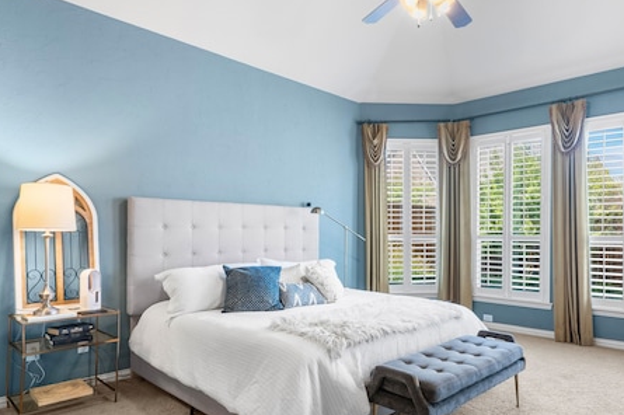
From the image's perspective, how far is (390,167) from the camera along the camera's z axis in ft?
19.6

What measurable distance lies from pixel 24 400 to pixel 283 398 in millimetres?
2229

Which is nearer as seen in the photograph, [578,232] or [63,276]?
[63,276]

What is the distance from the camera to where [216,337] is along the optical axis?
9.25ft

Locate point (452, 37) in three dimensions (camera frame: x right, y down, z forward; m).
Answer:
(1.75, -2.10, 5.33)

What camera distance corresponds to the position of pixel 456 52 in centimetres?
542

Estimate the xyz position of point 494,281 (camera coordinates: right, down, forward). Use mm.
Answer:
(2408, 970, 5398)

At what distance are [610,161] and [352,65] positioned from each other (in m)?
3.23

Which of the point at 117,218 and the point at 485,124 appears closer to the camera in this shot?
the point at 117,218

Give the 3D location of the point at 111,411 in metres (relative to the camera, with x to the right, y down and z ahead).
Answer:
(-1.42, 1.47, 3.20)

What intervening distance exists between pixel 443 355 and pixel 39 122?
11.3 feet

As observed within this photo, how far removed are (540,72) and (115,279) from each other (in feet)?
16.7

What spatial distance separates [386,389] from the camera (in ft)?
7.73

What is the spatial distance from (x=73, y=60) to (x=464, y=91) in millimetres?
4429

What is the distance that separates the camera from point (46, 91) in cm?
365

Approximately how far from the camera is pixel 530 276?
5070mm

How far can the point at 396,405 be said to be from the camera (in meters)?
2.27

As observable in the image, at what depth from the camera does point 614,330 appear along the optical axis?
4393 millimetres

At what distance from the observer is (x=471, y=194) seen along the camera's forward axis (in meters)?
5.64

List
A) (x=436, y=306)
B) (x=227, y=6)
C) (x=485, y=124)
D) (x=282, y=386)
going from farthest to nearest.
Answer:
1. (x=485, y=124)
2. (x=227, y=6)
3. (x=436, y=306)
4. (x=282, y=386)

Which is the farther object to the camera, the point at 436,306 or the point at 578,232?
the point at 578,232

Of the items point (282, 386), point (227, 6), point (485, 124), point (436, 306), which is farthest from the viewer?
point (485, 124)

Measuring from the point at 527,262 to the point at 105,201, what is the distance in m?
4.65
